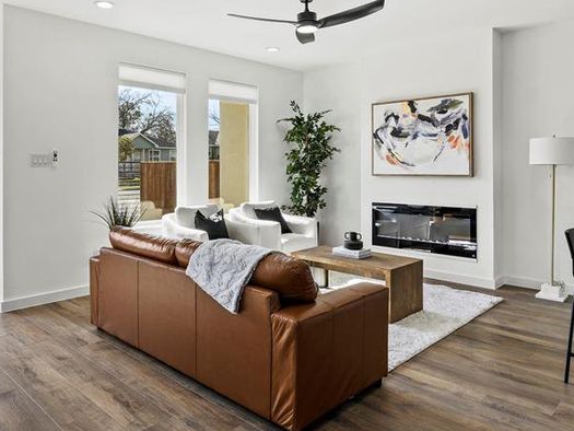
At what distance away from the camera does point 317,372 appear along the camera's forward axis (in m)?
2.39

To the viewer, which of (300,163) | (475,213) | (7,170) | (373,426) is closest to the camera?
(373,426)

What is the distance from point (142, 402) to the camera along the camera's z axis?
270cm

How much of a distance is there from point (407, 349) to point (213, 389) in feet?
4.81

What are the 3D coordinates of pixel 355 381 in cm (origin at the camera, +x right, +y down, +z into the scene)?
(37, 89, 268)

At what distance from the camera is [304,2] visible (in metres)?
3.90

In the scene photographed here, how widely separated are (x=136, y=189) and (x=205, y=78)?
1.67 meters

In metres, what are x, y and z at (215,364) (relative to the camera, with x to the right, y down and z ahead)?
(-0.40, 0.82, 2.67)

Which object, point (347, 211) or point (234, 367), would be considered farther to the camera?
point (347, 211)

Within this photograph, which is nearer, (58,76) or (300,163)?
(58,76)

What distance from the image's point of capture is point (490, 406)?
274 centimetres

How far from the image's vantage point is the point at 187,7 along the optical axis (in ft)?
13.7

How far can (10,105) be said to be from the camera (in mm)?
4143

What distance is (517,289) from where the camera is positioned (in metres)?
5.19

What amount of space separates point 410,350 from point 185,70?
159 inches

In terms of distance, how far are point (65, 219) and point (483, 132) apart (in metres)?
4.46

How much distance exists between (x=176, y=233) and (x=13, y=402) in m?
2.29

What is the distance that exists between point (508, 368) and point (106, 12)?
14.6 ft

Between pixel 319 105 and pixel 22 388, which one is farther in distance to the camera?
pixel 319 105

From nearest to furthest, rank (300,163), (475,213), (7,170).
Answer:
(7,170), (475,213), (300,163)

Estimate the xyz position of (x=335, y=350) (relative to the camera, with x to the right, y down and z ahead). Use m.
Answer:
(0.24, 0.68, 2.48)

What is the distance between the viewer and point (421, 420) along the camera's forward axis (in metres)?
2.58

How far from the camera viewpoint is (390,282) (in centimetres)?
396
